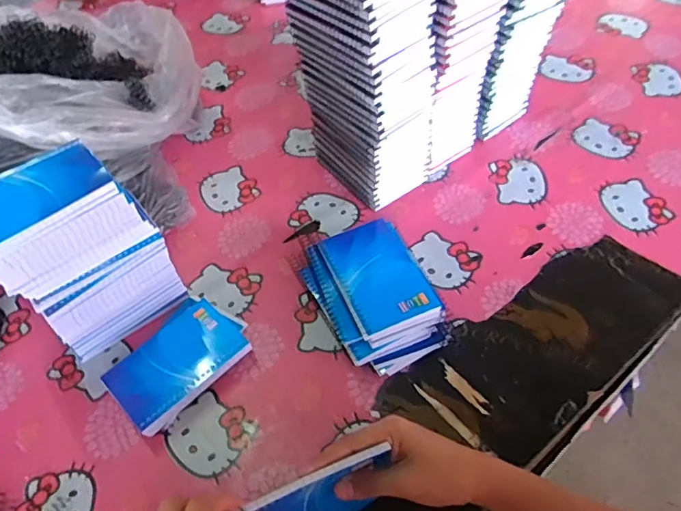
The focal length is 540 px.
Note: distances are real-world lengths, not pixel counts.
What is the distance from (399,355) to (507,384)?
0.114m

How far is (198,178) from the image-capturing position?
29.84 inches

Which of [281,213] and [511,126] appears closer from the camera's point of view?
[281,213]

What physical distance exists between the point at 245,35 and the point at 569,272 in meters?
0.731

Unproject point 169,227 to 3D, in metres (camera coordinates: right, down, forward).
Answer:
(-0.220, -0.036, 0.693)

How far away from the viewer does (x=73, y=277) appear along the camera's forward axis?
0.529 meters

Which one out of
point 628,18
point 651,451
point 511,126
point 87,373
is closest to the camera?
point 87,373

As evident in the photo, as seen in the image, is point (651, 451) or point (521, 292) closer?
point (521, 292)

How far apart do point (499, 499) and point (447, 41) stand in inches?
17.70

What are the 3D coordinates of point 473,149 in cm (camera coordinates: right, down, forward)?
(18.8, -15.1, 77.3)

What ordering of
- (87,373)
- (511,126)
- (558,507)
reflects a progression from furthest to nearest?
(511,126) → (87,373) → (558,507)

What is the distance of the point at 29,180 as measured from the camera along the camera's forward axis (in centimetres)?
48.4

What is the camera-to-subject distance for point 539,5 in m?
0.667

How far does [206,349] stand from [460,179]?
1.332ft

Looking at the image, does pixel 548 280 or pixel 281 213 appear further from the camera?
pixel 281 213

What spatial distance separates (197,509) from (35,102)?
45.5 centimetres

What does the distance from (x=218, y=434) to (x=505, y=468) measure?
10.71 inches

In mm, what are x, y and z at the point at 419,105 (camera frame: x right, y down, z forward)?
(89, -171, 619)

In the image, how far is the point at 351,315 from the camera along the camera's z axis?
548 mm

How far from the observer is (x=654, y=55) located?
0.902 m

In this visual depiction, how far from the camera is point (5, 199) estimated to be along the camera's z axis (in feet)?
1.547

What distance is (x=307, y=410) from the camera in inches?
21.54

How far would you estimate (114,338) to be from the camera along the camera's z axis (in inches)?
23.58
